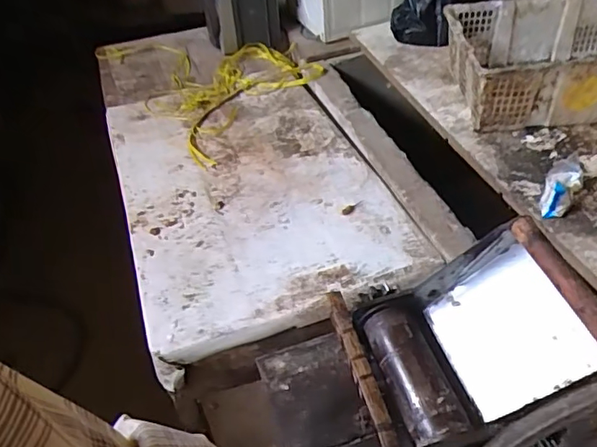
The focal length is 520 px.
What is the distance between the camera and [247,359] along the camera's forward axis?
3.047 feet

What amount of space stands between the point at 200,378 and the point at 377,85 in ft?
3.330

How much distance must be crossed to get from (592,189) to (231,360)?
763mm

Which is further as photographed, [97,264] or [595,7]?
[97,264]

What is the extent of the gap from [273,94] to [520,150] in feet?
2.218

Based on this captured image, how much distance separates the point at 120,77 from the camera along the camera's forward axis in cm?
162.5

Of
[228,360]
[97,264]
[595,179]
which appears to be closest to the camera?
[228,360]

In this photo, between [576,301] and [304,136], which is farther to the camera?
[304,136]

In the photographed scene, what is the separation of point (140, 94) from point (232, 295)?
2.750ft

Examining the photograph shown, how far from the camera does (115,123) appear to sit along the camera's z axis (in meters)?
1.417

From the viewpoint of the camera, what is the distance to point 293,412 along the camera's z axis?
29.38 inches

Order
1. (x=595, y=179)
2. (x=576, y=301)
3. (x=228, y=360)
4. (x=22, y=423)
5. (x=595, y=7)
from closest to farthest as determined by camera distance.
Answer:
(x=22, y=423) → (x=576, y=301) → (x=228, y=360) → (x=595, y=179) → (x=595, y=7)

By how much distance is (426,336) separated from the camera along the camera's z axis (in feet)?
1.845

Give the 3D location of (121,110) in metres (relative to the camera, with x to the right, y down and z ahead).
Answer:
(-0.492, -0.314, 1.449)

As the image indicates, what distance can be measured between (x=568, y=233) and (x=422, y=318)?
19.88 inches

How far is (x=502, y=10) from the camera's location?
4.218 ft

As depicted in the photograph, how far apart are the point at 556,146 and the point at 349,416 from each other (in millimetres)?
759

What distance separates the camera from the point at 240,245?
3.368 feet

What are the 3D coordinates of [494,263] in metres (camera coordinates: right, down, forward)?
(0.212, 0.043, 0.561)

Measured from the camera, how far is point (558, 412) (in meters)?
0.363

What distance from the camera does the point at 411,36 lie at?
1.510 meters

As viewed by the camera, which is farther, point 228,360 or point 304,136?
point 304,136

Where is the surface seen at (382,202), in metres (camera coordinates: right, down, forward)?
(0.176, -0.045, 1.093)
